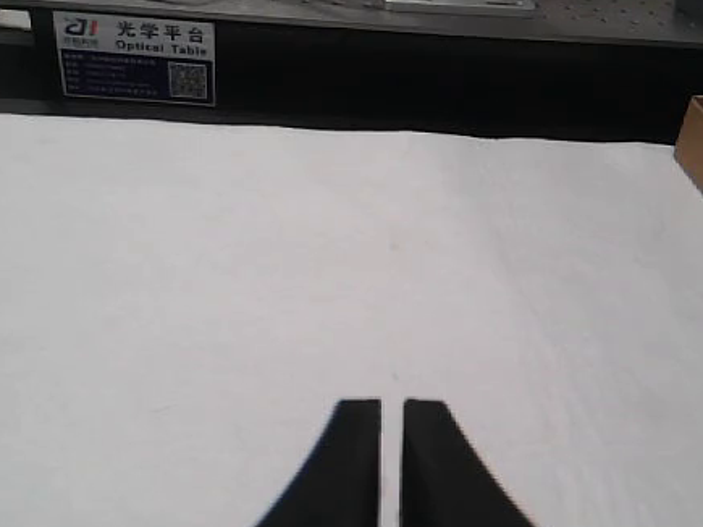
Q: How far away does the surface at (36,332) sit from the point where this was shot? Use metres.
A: 0.393 m
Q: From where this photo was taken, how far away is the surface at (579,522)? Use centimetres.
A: 32.7 cm
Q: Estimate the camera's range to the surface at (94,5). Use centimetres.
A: 58.2 cm
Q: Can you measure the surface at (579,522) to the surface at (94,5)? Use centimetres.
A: 47.7 cm
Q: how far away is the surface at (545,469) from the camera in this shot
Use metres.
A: 0.347 m
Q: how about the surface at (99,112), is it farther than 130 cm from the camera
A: nope
